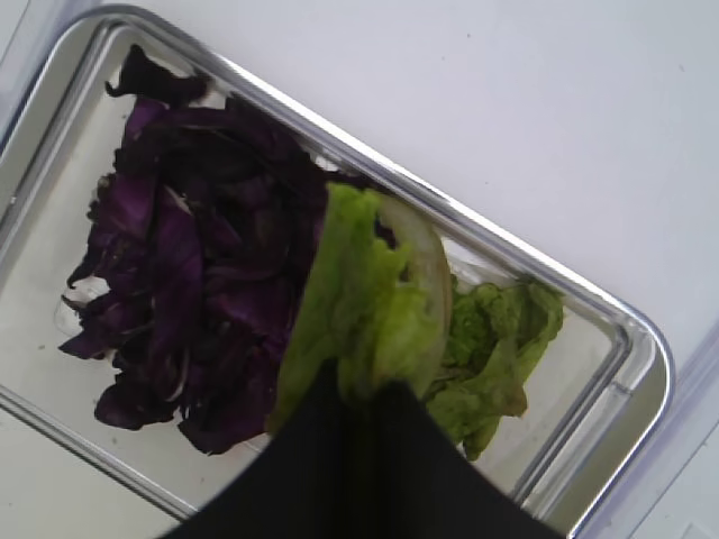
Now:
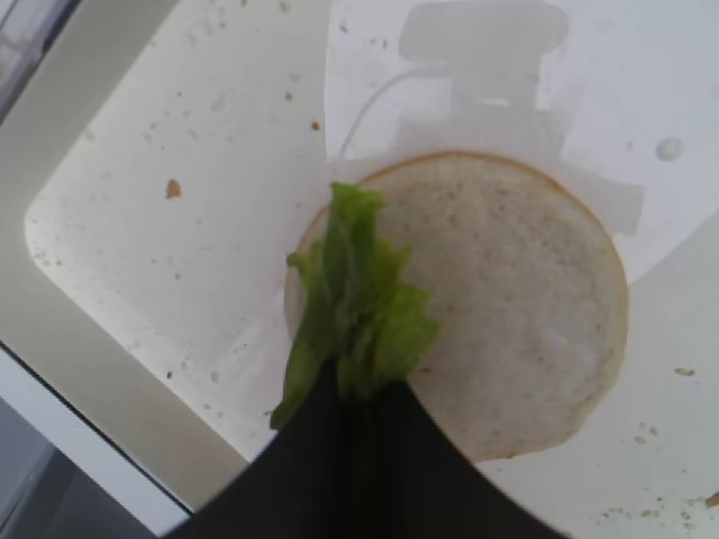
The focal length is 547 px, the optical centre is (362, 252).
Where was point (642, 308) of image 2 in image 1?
out of view
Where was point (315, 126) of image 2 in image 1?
out of view
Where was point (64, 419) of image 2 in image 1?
out of view
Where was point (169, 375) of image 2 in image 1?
out of view
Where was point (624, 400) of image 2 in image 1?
out of view
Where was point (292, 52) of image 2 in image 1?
out of view
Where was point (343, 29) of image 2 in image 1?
out of view
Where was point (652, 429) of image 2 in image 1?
out of view
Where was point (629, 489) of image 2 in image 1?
out of view
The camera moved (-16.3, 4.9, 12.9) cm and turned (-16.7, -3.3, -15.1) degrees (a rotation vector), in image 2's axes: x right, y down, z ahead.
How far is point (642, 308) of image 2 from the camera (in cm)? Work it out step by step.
Match in image 1: out of view, so can't triangulate
Depth by eye ≈ 15.5 cm
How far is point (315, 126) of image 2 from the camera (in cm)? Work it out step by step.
Match in image 1: out of view, so can't triangulate
Depth by eye ≈ 15.5 cm
